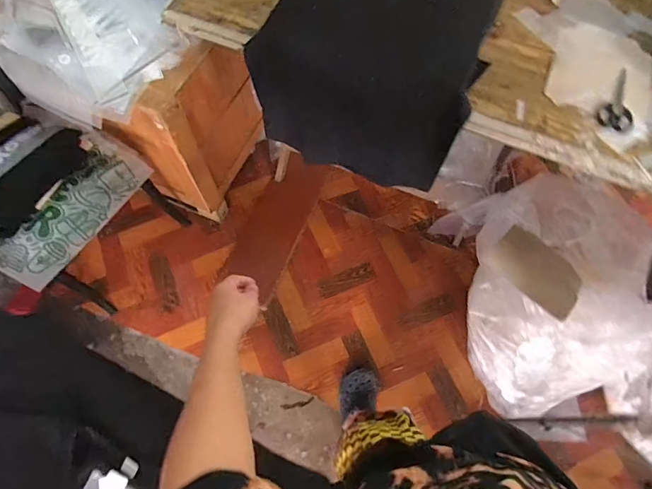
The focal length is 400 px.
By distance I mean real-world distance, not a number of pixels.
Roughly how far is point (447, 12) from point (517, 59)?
209 mm

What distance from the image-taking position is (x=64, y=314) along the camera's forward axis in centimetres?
122.4

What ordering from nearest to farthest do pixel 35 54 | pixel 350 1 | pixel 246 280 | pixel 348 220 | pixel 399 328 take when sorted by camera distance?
pixel 246 280 < pixel 350 1 < pixel 35 54 < pixel 399 328 < pixel 348 220

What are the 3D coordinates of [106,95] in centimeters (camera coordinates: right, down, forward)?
(-50.0, -34.0, 91.1)

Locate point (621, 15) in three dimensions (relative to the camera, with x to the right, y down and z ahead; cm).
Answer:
(71.7, -55.6, 95.5)

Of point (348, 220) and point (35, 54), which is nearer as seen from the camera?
point (35, 54)

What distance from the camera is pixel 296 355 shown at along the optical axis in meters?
1.336

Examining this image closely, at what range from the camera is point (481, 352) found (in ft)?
3.928

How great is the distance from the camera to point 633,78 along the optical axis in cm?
86.4

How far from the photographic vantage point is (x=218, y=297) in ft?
1.936

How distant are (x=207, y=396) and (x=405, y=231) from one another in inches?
46.12

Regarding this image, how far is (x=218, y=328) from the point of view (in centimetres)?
53.3

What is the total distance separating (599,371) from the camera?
1.044m

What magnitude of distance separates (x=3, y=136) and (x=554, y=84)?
1.418 m

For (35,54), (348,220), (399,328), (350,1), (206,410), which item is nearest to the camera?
(206,410)

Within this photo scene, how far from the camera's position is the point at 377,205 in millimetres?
1531

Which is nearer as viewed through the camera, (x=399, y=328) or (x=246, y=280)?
(x=246, y=280)

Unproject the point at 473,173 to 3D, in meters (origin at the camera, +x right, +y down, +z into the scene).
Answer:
(0.477, -0.230, 1.286)

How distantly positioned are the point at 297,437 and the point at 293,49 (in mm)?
1081

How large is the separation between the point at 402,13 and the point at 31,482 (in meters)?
0.985

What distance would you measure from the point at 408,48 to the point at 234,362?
2.408ft

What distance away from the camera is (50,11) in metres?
0.985

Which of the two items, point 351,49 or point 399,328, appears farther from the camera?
point 399,328
